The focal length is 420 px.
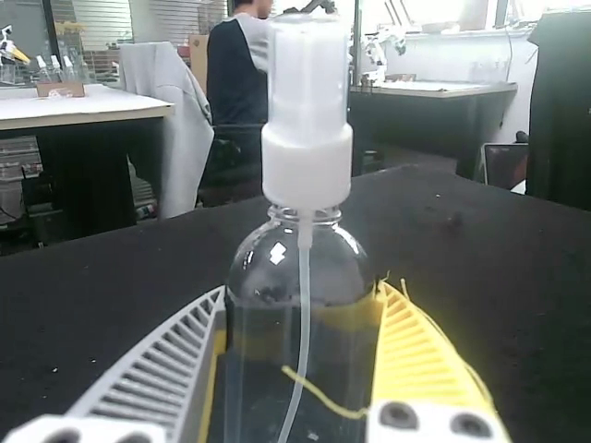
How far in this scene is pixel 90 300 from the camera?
0.261 metres

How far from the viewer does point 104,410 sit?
7.9 cm

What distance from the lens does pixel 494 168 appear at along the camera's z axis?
150.1 centimetres

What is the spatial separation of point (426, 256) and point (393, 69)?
2630mm

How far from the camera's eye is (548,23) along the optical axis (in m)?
0.543

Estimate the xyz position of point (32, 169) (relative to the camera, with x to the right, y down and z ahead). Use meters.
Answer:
(-1.266, -0.233, 2.125)

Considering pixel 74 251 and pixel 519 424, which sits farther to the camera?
pixel 74 251

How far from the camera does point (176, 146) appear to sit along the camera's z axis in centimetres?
157.0

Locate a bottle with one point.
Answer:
(295,315)

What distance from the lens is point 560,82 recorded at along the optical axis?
55.4 cm

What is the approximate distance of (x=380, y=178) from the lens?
490mm

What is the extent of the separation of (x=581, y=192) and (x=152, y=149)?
4.852ft

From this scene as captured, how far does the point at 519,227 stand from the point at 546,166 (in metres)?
0.344

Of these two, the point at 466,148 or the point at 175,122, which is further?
the point at 466,148

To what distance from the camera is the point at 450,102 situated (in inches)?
86.44

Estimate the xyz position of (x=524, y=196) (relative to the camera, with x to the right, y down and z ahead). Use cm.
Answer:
(24.6, -2.0, 43.2)

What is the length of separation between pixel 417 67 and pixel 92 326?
266.5 centimetres

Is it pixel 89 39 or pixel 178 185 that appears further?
pixel 89 39
